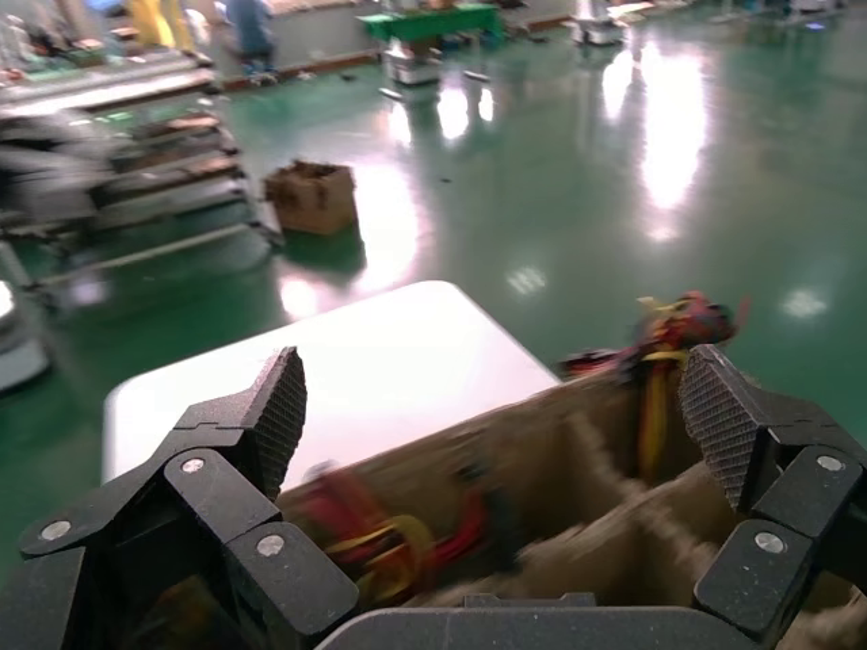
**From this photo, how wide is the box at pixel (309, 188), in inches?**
17.0

